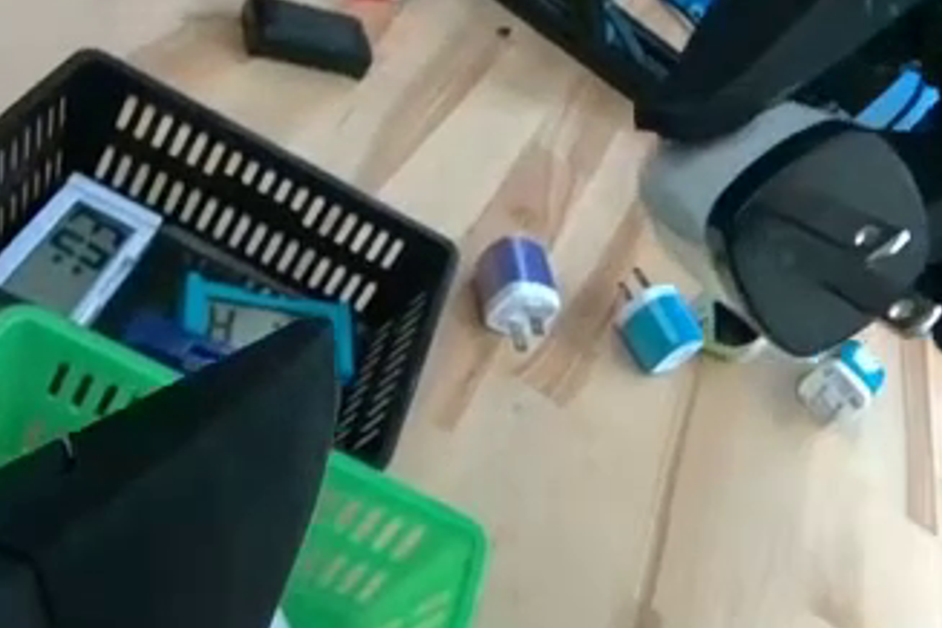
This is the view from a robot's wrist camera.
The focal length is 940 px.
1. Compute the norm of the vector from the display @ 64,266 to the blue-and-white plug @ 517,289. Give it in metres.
0.175 m.
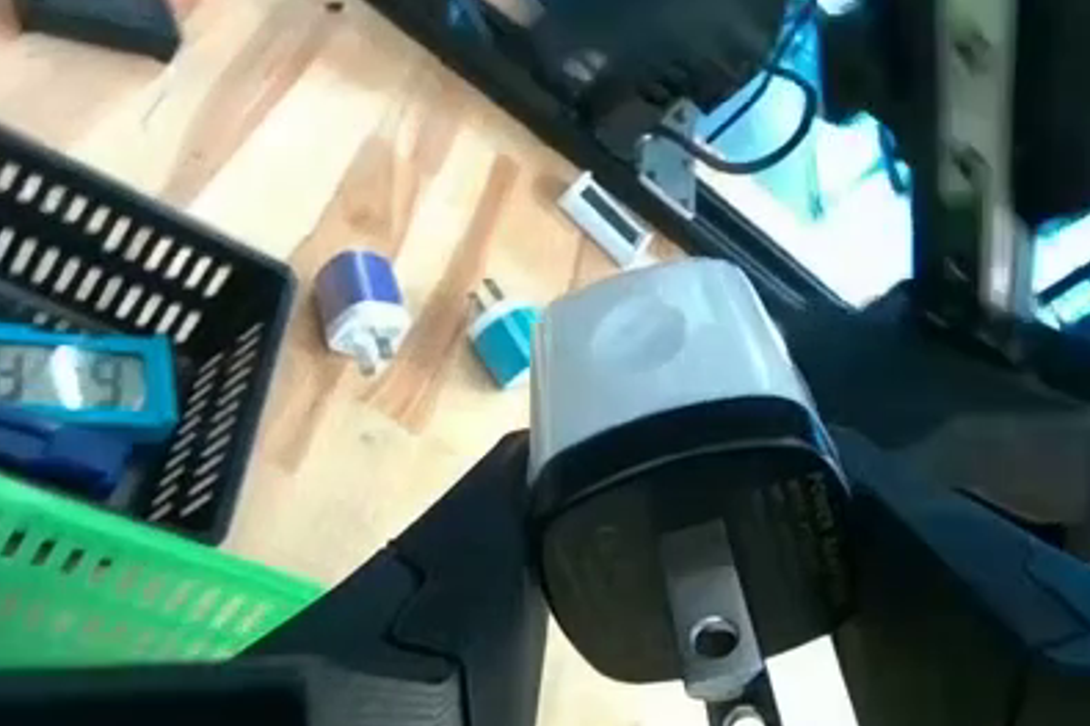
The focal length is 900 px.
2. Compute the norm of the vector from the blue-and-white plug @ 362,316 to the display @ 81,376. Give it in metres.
0.107 m.
